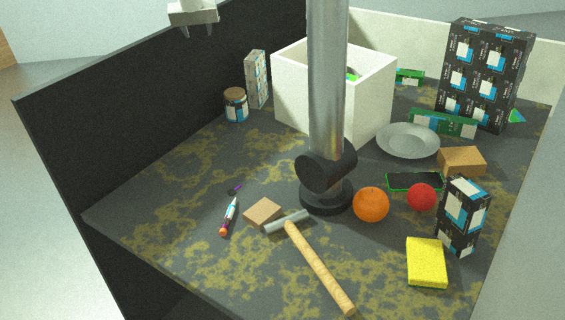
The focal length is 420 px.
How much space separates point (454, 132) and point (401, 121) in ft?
0.526

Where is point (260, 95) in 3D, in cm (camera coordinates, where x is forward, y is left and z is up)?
(140.5, 7.2, 21.3)

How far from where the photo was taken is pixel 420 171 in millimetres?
1128

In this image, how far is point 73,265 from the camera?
175.4 cm

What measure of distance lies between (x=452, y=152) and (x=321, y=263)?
496 mm

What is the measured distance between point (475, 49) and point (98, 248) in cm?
117.5

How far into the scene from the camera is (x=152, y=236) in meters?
1.000

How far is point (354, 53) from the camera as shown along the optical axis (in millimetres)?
1253

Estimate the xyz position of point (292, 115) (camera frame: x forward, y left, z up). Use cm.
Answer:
(129.6, -3.2, 13.7)

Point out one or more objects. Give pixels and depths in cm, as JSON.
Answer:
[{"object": "plate", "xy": [408, 140], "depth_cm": 123.3}, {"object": "hammer", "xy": [311, 257], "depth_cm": 89.6}, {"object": "jar", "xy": [236, 104], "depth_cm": 131.7}, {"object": "box", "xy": [262, 213], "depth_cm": 100.8}]

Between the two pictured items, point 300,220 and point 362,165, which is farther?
point 362,165

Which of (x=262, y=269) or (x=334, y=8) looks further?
(x=262, y=269)

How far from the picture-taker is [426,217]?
3.282ft

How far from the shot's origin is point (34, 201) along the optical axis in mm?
2076

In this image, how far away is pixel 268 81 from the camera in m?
1.609

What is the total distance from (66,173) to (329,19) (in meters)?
0.722

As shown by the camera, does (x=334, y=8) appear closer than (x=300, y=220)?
Yes

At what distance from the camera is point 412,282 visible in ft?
2.768
